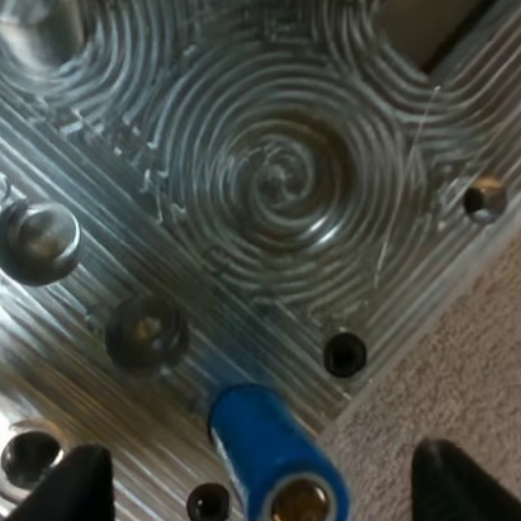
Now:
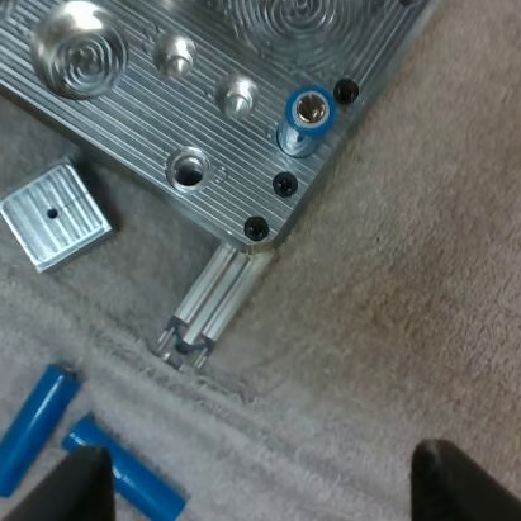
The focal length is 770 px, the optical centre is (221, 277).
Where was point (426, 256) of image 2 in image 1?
out of view
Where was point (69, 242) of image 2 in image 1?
out of view
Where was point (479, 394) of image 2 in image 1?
out of view
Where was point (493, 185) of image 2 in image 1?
[509, 441]
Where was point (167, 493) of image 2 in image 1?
out of view
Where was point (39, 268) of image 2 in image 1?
out of view
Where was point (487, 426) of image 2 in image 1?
out of view
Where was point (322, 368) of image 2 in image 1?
out of view
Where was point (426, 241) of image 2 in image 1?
[398, 511]
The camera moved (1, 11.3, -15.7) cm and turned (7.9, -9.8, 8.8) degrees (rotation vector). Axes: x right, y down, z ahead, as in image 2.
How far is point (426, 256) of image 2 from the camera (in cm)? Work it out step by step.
Match in image 1: out of view, so can't triangulate
Depth ≈ 37.9 cm
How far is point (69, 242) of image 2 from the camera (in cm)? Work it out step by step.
Match in image 1: out of view, so can't triangulate
Depth ≈ 35.2 cm
